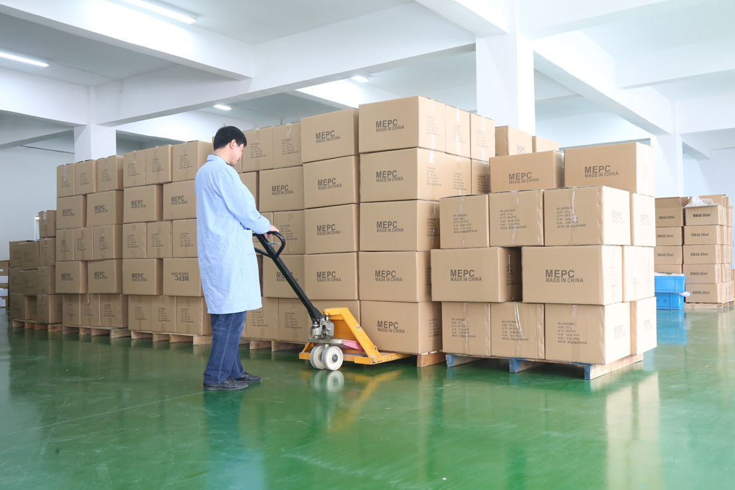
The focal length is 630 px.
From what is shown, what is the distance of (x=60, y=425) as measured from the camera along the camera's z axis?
3.21 metres

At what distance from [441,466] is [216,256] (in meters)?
2.13

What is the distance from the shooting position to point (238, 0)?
7.39 m

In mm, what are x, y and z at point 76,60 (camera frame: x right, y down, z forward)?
(-4411, -2803, 9500)

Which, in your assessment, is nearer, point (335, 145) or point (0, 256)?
point (335, 145)

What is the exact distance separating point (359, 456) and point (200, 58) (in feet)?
22.7

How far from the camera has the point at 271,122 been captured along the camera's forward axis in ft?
45.8

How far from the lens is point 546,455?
2.54 m

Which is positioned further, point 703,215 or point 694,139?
point 694,139

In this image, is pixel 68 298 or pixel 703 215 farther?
pixel 703 215

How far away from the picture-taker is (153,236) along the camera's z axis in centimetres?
679

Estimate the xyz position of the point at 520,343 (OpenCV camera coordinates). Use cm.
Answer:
(105, 67, 429)

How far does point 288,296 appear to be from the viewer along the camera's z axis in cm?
545

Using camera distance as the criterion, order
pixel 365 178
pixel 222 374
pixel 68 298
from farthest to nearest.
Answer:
pixel 68 298 > pixel 365 178 > pixel 222 374

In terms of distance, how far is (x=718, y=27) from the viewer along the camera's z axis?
341 inches

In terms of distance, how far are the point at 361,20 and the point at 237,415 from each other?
19.8ft

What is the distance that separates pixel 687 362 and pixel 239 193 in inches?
141

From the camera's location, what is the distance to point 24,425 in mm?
3240

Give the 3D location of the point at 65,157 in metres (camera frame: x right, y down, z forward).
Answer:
(-7.44, -2.15, 15.43)

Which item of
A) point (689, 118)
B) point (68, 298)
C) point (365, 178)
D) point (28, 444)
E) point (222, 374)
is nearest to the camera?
point (28, 444)

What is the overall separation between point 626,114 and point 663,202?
1721mm

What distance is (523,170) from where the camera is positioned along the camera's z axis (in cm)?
494

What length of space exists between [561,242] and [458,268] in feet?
2.43
